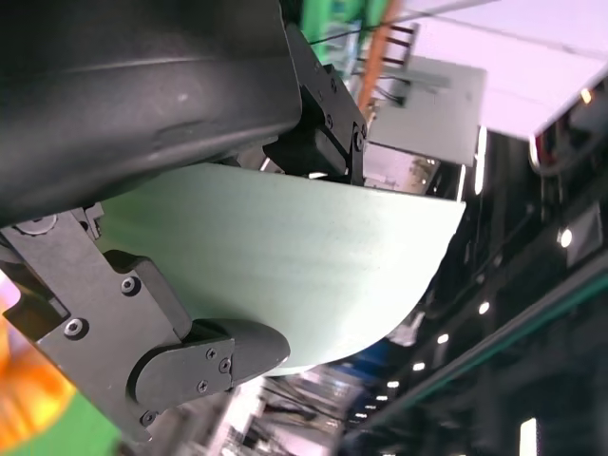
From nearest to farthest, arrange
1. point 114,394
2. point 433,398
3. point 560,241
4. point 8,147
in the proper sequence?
1. point 8,147
2. point 114,394
3. point 560,241
4. point 433,398

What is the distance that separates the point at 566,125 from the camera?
13.575ft

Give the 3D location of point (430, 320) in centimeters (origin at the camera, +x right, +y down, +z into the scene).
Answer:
(192.8, 148.5, 601.2)

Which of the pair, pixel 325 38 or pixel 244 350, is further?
pixel 325 38

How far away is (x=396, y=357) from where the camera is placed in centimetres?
603.3

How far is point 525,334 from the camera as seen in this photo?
4038mm

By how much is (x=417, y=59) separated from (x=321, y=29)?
75.9 cm

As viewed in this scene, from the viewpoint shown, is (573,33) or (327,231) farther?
(573,33)

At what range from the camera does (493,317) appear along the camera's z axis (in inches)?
180.60

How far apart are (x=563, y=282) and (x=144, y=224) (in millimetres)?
4321

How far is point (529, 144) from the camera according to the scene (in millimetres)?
4661

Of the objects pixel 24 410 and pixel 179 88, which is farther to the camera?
pixel 24 410

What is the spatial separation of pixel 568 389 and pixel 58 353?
14.260 ft

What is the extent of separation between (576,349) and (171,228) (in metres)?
4.275

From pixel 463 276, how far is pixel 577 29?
4.332 m

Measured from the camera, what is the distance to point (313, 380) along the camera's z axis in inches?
225.09

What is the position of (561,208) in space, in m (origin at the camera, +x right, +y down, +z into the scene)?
(2.668, -0.212, 3.931)

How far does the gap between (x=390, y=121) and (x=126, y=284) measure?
1.301m

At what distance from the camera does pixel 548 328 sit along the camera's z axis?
374.4cm

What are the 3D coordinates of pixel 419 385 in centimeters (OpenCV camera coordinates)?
(163.2, 236.3, 560.3)

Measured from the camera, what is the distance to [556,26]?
1543mm

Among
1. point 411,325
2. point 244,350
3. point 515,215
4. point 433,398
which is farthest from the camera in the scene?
point 433,398

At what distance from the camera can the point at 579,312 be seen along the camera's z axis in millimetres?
3451
